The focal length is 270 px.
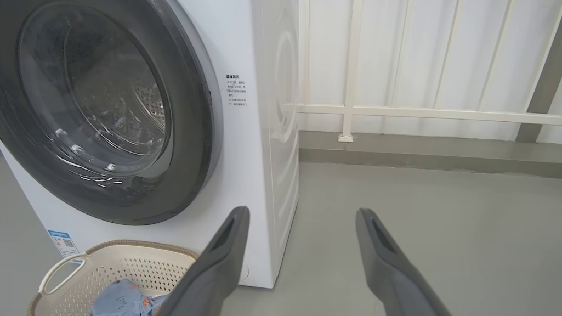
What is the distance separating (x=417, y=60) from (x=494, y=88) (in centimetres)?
35.4

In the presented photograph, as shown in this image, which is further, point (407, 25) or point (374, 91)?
point (374, 91)

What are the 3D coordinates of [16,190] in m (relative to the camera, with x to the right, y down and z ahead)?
(-1.053, 0.129, 1.084)

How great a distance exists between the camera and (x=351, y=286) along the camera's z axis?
24.06 inches

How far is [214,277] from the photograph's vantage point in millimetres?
76

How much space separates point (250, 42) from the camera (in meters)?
0.378

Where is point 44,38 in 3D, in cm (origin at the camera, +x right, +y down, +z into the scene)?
(-38.9, -19.6, 45.7)

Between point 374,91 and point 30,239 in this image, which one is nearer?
point 30,239

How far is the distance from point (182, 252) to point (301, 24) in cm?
93.4

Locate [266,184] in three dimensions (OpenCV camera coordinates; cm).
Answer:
(-2.5, 4.7, 48.3)

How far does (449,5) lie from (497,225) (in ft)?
2.622

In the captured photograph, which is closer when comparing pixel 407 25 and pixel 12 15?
pixel 12 15

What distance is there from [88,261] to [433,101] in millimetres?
1280

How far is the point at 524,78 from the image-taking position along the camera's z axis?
1067 mm

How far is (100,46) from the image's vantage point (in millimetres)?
468

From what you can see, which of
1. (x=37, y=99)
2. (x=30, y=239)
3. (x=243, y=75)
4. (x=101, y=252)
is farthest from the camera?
(x=30, y=239)

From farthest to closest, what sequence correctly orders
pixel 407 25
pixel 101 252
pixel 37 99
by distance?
pixel 407 25, pixel 101 252, pixel 37 99

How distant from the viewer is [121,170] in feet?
1.765

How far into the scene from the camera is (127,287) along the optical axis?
1.860 feet

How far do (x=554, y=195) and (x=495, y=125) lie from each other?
1.397 ft

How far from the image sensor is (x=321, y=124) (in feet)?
4.289

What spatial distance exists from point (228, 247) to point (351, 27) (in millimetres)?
1131

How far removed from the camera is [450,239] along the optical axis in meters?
0.727
